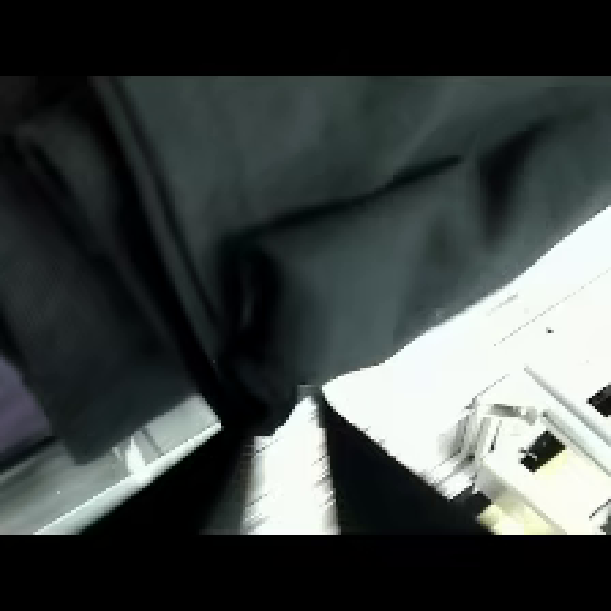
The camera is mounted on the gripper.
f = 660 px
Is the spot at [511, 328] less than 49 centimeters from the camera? Yes
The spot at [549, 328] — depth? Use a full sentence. The spot at [549, 328] has a depth from the camera of 41.4 centimeters.
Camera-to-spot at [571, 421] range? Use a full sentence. The spot at [571, 421] is at a depth of 37.2 centimeters.
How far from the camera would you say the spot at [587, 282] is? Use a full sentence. The distance from the camera to the spot at [587, 282] comes out to 40.9 centimeters.
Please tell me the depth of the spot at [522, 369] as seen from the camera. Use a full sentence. The z-distance from the camera to the spot at [522, 369] is 39.4 centimeters.
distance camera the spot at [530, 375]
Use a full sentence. Measured from the camera, the spot at [530, 375] is 39.1 centimeters away.
